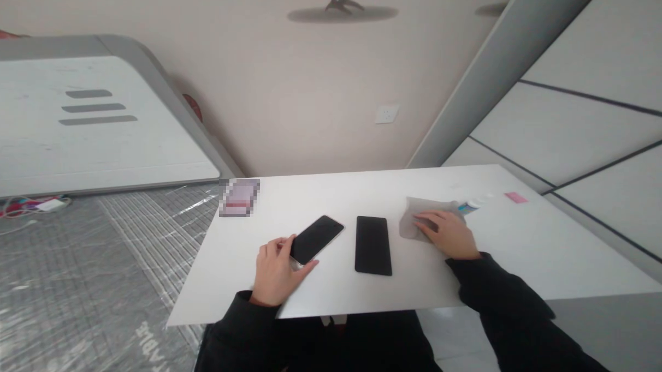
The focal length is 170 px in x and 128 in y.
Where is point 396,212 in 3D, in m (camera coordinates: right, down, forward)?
(0.166, 0.093, 0.455)

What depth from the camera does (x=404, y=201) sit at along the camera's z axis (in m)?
0.489

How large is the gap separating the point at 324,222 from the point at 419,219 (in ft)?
0.748

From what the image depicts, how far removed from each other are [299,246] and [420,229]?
288 mm

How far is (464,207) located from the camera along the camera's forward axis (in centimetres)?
42.9

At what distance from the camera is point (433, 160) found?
88.7cm

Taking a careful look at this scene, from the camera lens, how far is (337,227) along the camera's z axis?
1.381 feet

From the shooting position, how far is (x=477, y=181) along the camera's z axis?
545mm

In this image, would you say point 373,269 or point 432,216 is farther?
point 432,216

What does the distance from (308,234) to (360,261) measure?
13.5 cm

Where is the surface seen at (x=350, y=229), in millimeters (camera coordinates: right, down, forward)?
(46, 140, 416)

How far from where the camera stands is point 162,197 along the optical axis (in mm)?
710

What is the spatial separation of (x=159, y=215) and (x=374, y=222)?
0.812m

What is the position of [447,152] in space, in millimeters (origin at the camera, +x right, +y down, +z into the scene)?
(527, -201, 825)

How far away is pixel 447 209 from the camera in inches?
18.13

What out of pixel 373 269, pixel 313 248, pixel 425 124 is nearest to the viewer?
pixel 373 269

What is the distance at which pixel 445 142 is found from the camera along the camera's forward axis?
81.6 centimetres

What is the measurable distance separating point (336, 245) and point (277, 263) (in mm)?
132

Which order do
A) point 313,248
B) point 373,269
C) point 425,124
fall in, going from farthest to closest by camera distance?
1. point 425,124
2. point 313,248
3. point 373,269

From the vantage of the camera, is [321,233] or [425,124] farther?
[425,124]

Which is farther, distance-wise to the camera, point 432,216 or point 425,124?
point 425,124

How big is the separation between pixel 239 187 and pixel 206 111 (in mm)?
436

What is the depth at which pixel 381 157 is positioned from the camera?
97.0cm
